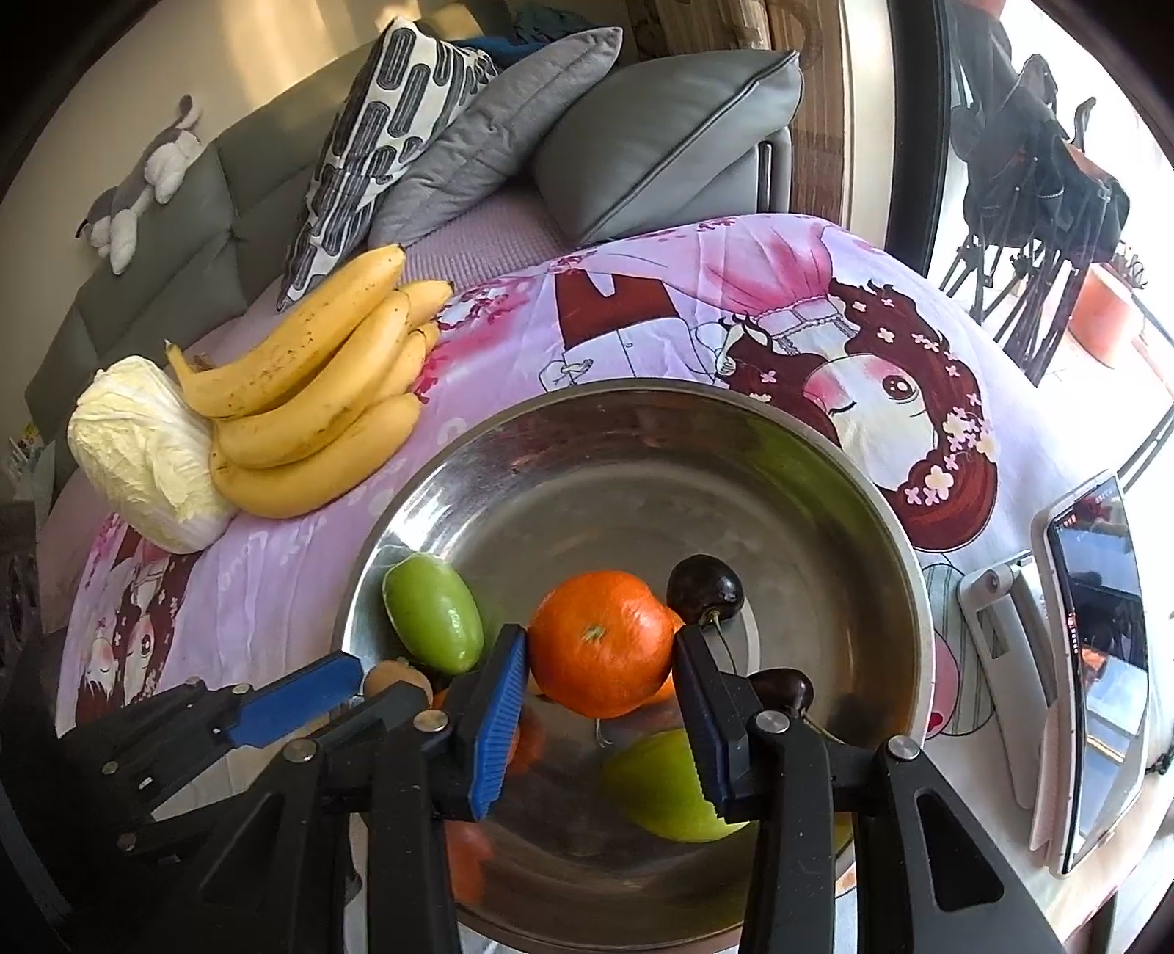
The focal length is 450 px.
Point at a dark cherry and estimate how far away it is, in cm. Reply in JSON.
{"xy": [704, 583], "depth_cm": 15.8}
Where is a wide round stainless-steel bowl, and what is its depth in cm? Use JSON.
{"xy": [734, 470], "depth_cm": 19.5}
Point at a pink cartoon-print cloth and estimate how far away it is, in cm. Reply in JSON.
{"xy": [660, 309], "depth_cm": 28.3}
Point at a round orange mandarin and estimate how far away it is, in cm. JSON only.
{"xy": [599, 643], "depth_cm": 10.7}
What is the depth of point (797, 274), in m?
0.270
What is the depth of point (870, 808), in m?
0.061
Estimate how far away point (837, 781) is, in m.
0.065
